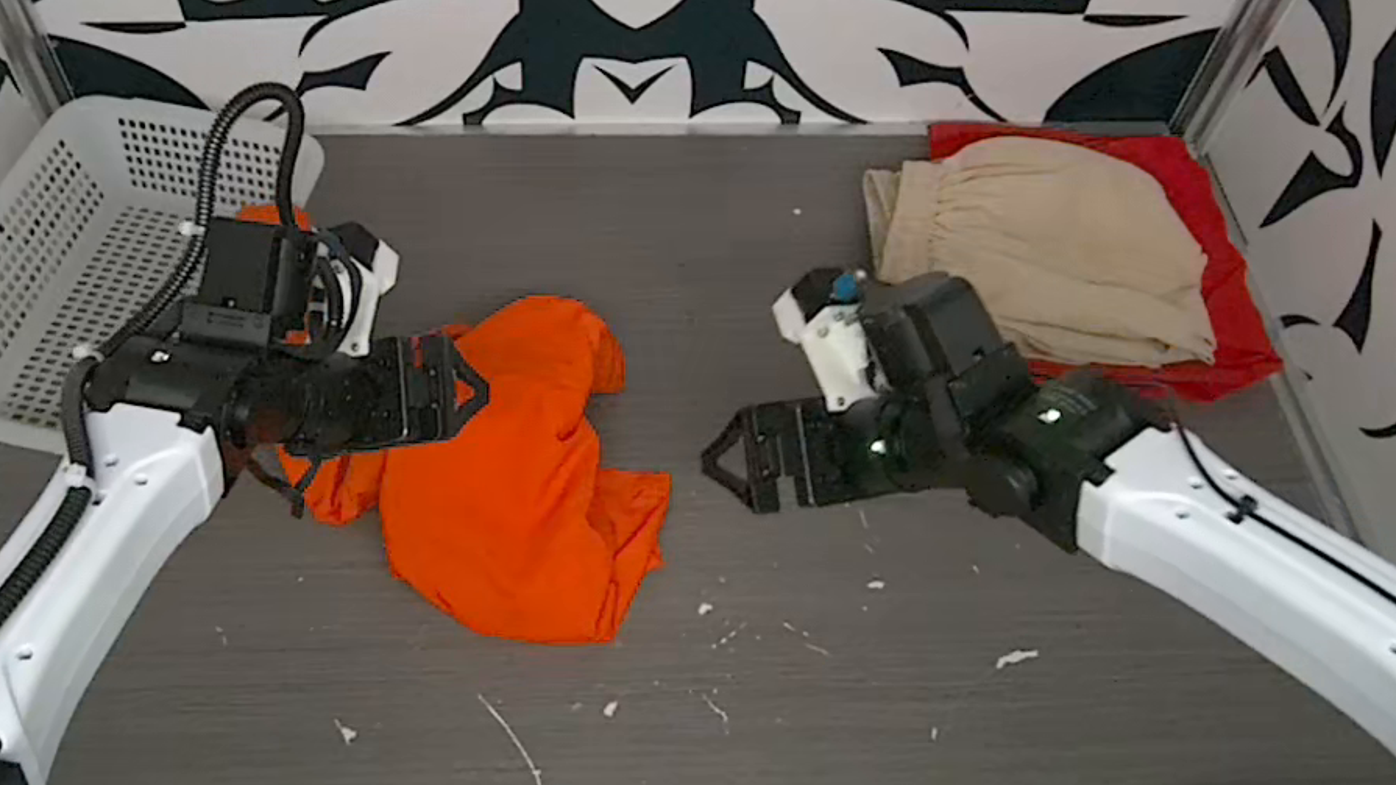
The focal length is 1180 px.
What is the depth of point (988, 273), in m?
1.025
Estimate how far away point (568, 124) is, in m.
1.289
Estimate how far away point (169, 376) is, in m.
0.578
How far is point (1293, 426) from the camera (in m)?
1.056
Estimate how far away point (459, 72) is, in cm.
123.3
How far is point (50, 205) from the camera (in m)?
1.094
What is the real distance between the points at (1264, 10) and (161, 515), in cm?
110.1
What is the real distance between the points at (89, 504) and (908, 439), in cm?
43.5
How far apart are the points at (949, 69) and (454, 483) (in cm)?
68.6
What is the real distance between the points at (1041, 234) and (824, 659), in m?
0.430
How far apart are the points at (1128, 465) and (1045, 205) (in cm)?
56.2
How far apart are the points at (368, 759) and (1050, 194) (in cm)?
75.4
